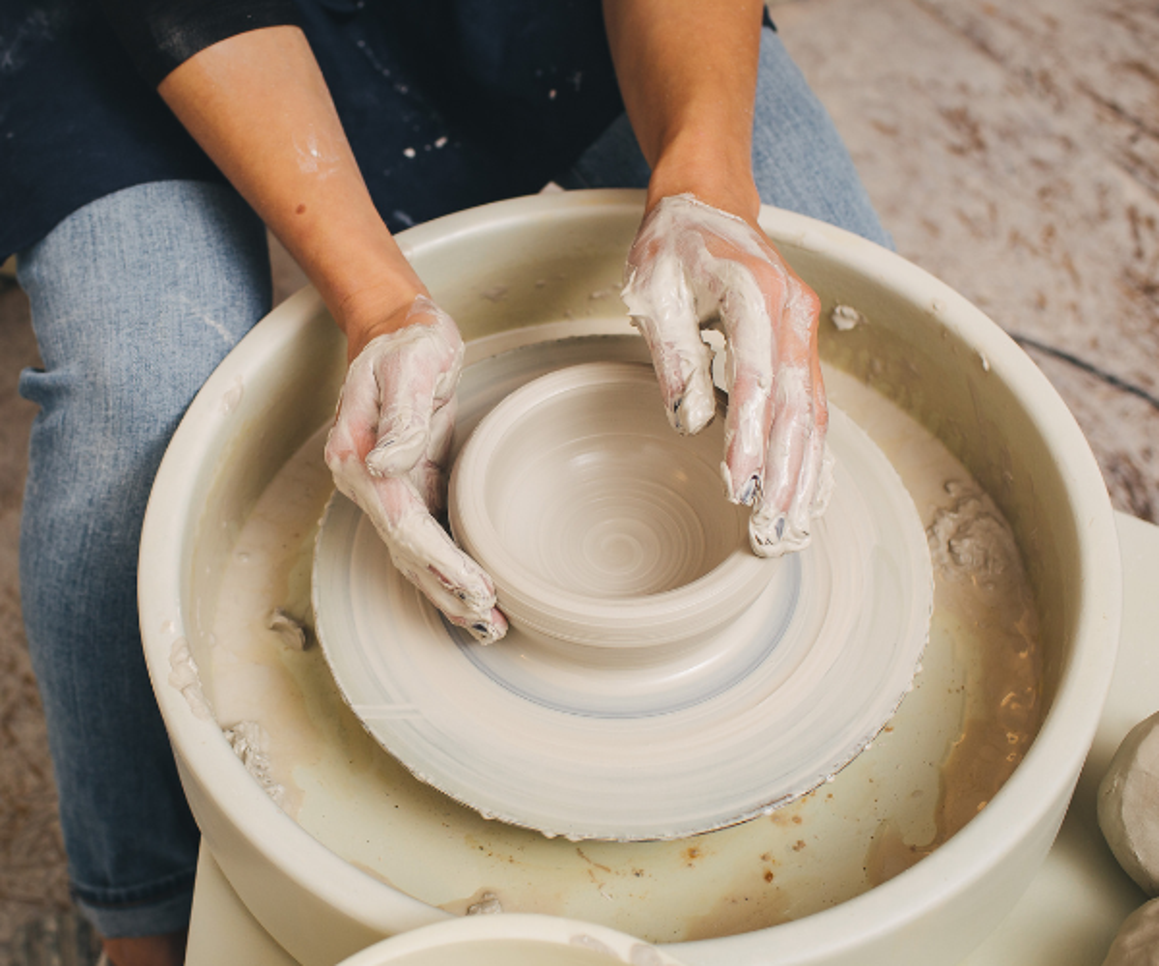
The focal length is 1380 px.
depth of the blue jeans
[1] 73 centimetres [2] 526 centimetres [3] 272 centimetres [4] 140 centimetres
1
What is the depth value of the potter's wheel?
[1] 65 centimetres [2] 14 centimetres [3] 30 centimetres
1
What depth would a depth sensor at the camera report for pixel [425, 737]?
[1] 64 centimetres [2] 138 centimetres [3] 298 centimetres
1
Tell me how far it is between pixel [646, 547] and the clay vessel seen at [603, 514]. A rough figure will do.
3 centimetres
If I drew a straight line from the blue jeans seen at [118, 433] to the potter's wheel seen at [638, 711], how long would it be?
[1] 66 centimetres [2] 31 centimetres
2
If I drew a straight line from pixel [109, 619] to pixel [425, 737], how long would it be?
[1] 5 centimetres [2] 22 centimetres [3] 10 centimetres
2
